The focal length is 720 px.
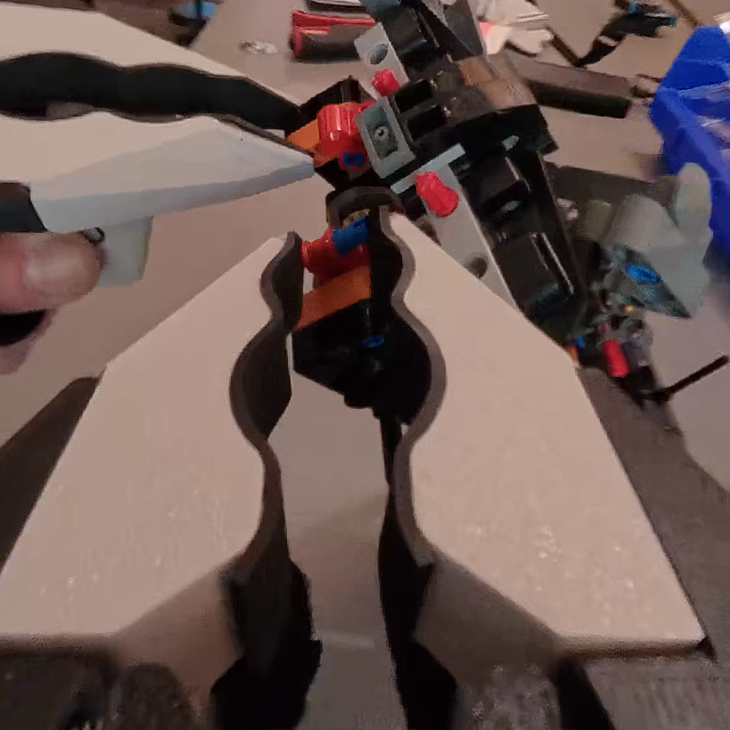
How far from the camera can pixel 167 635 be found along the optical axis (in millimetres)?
67

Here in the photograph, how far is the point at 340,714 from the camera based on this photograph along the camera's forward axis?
265 mm

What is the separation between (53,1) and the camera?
183 millimetres

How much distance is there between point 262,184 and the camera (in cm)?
16.9

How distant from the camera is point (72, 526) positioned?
7.3 centimetres

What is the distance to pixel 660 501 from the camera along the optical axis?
0.079 meters

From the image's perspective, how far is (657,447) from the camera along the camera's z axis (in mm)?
86

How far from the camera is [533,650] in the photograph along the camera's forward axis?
67 millimetres

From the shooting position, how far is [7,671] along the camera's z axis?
6.2 centimetres
